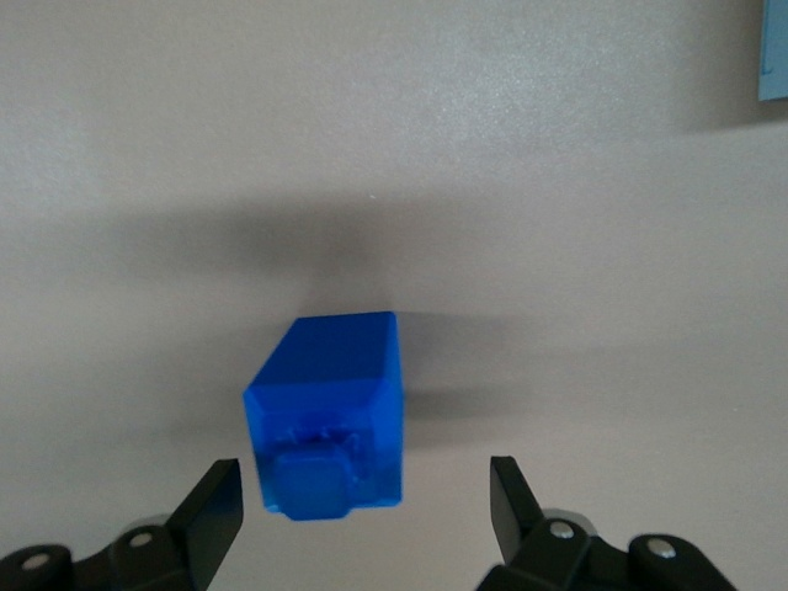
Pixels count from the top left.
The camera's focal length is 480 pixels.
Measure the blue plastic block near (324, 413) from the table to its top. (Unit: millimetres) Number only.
79
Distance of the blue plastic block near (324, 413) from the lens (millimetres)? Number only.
139
